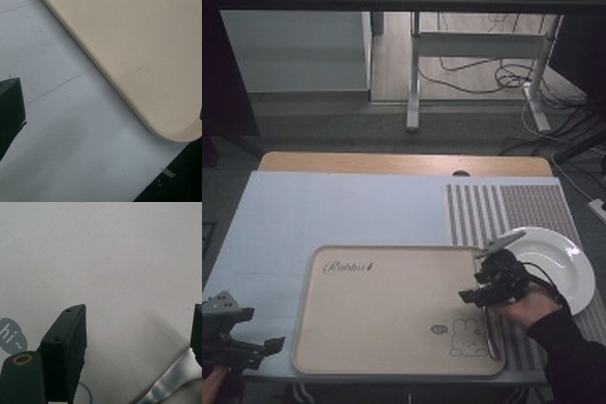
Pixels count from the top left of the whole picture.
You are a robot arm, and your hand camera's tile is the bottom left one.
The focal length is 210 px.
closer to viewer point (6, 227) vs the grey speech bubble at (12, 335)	the grey speech bubble at (12, 335)
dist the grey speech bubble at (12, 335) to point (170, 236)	0.133 m
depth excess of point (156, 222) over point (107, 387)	0.026 m
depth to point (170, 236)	0.150 m
